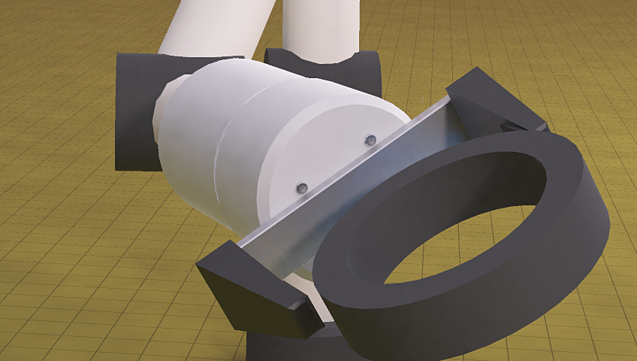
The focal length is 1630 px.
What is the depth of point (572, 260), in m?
0.530
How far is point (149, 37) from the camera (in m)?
2.480
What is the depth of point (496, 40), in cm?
262.1
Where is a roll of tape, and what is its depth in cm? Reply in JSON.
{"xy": [480, 283], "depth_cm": 51.8}
